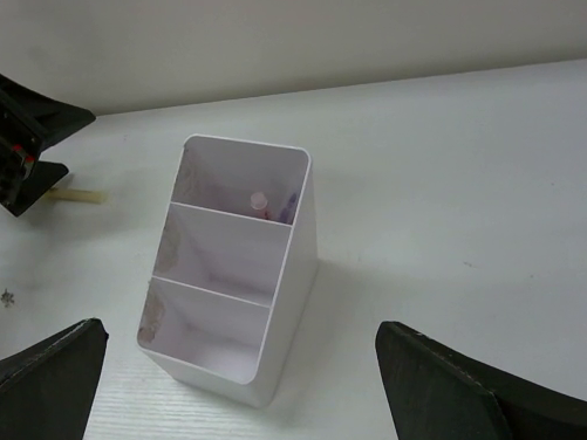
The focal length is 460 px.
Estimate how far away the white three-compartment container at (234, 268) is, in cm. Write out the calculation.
Real size ≈ 12.7 cm
Opposite edges: (160, 247), (311, 285)
Apparent size = sqrt((311 - 160)^2 + (285 - 247)^2) = 156 px
Depth = focal length * real size / apparent size = 460 * 12.7 / 156 = 37.4 cm
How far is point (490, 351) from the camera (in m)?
0.34
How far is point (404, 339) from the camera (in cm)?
12.4
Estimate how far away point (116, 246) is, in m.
0.47
